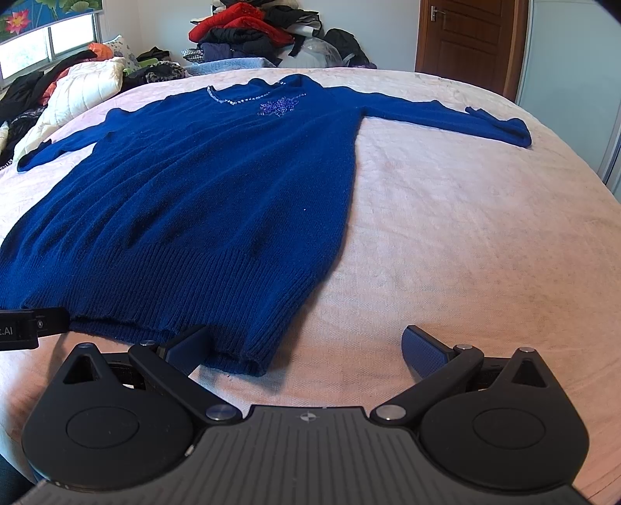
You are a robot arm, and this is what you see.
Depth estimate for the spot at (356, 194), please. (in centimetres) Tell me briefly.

Somewhere near 25.1 cm.

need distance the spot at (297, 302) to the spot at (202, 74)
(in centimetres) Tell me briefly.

About 122.4 cm apart.

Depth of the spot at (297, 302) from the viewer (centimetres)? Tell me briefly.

Maybe 16.4 cm.

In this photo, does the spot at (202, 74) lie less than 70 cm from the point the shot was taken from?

no

